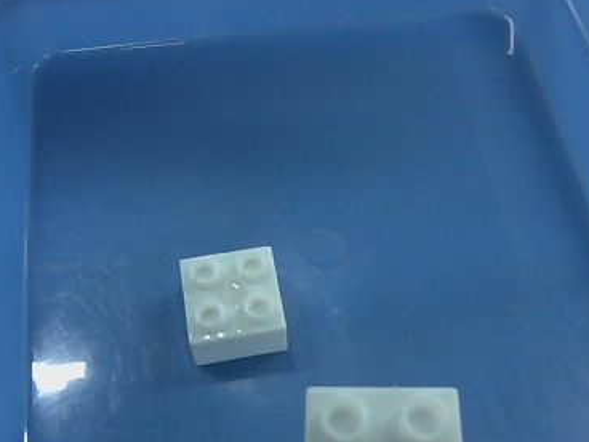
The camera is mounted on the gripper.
Prompt: What's the 3D distance the spot at (x=141, y=252) to the spot at (x=253, y=399)? Round it.
Response: 6 centimeters

Prompt: Based on this photo, what's the distance between the spot at (x=533, y=276) and the spot at (x=287, y=233)? Round it.
Response: 9 centimeters

Prompt: The spot at (x=384, y=266) and the spot at (x=64, y=338): distance? Round it.
Response: 11 centimeters

Prompt: Looking at this photo, what's the depth of the spot at (x=141, y=252)? Round it.
Response: 25 centimeters

